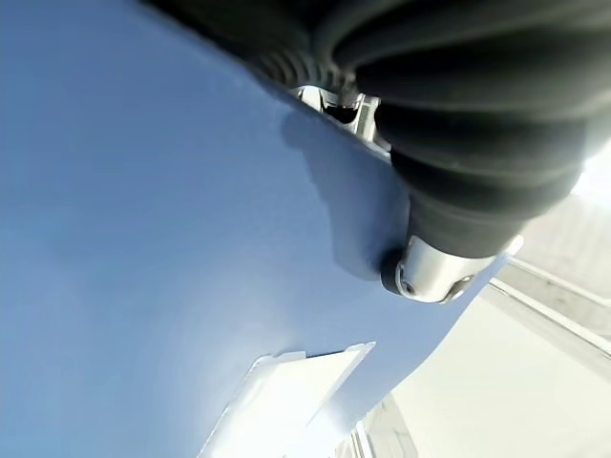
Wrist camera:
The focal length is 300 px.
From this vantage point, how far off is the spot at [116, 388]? about 9.9 cm
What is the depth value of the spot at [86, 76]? about 5.3 cm
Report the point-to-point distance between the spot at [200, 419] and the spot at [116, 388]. about 3.6 cm
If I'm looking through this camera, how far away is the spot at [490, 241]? about 7.0 cm
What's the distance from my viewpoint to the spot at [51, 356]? about 8.6 cm
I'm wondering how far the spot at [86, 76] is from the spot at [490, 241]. about 8.9 cm
